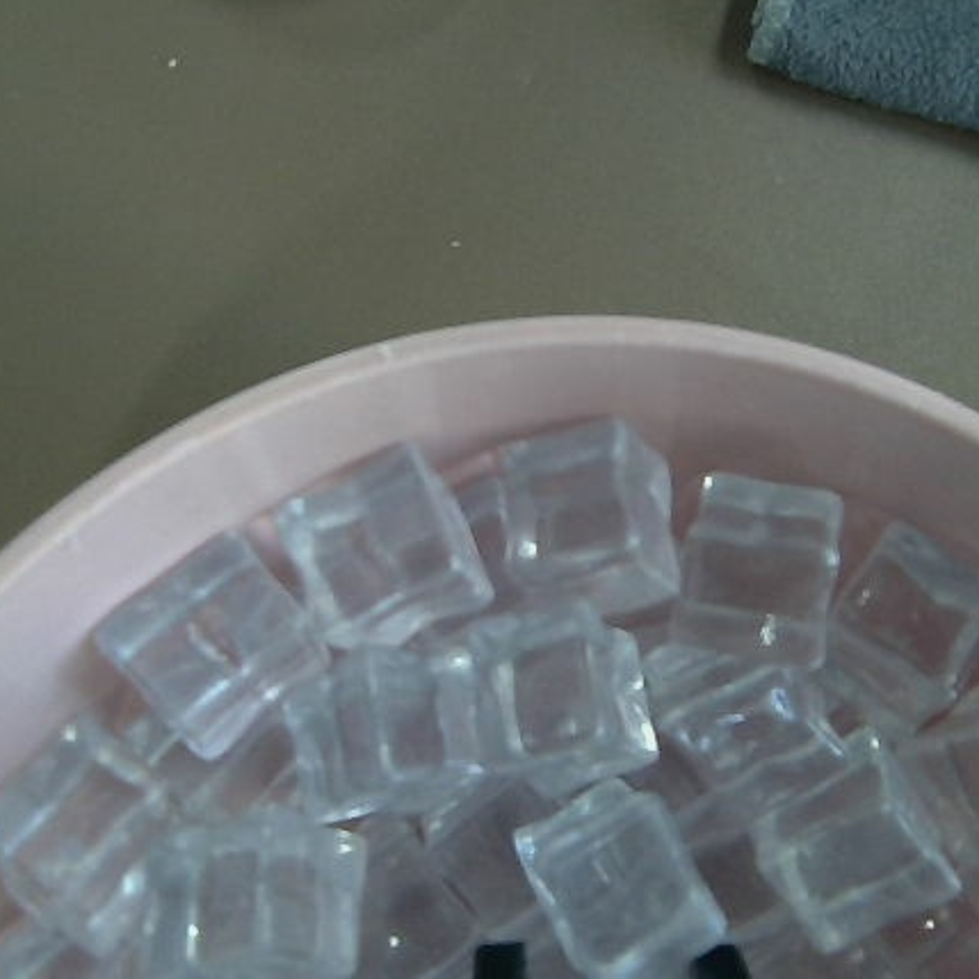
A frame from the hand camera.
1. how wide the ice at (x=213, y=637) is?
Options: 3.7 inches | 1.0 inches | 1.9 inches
1.0 inches
